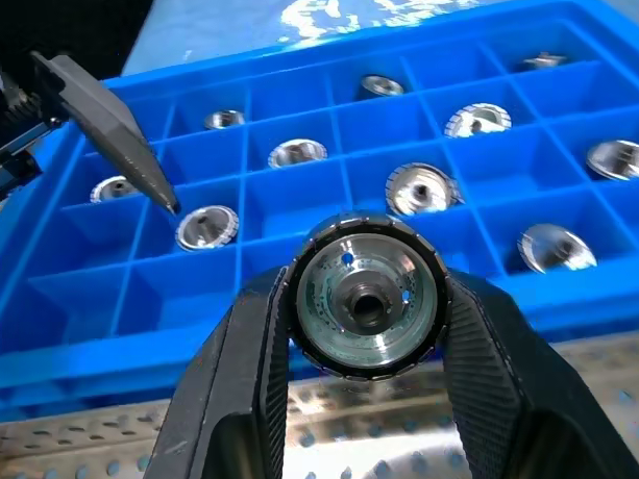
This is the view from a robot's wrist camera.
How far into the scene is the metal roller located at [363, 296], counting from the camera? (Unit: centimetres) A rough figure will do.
9 centimetres
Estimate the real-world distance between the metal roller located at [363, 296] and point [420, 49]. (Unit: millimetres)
234 millimetres
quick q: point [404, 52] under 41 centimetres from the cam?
yes
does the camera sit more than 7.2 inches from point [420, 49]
yes
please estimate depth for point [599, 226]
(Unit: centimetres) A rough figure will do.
19 centimetres
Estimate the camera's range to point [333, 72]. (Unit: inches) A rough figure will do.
11 inches
